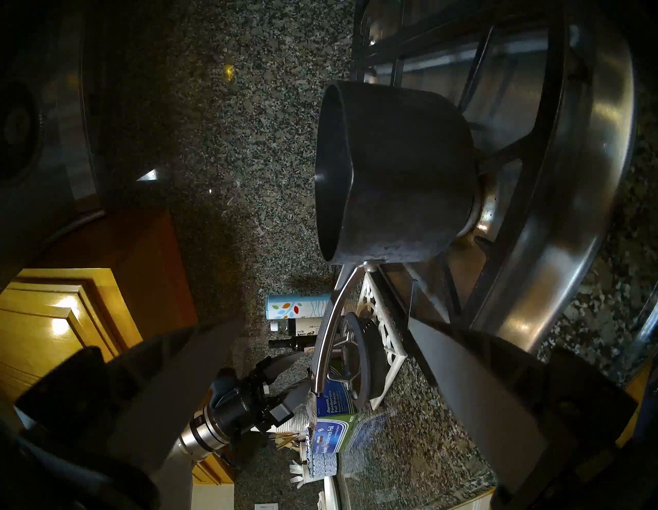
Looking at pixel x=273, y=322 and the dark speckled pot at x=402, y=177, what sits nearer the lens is the dark speckled pot at x=402, y=177.
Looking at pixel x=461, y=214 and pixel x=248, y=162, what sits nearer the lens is pixel x=461, y=214.
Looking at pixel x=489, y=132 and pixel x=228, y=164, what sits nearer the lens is pixel x=489, y=132.
